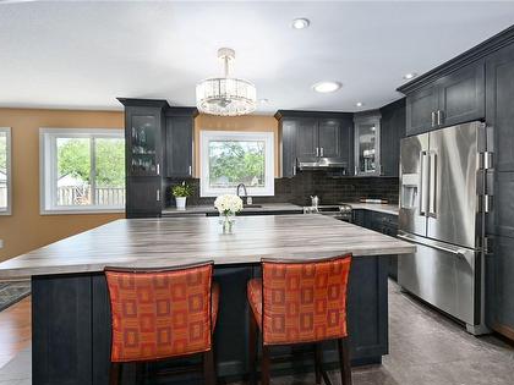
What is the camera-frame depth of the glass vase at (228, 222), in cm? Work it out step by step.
Edges: (227, 211), (226, 233)
True span parallel to the image plane ≈ 16.8 cm
Span in the image = sqrt((227 - 226)^2 + (233 - 211)^2) = 22 px
Focal length ≈ 330 px
Depth = focal length * true span / span in the image = 330 * 16.8 / 22 = 252.0 cm
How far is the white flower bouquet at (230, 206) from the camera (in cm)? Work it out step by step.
Edges: (213, 204), (243, 204)
True span parallel to the image plane ≈ 22.2 cm
Span in the image = 243 - 213 = 30 px
Depth = focal length * true span / span in the image = 330 * 22.2 / 30 = 244.2 cm
